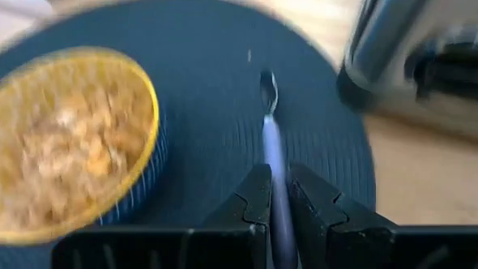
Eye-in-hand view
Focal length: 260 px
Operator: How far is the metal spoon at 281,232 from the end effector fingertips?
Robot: 3.1 centimetres.
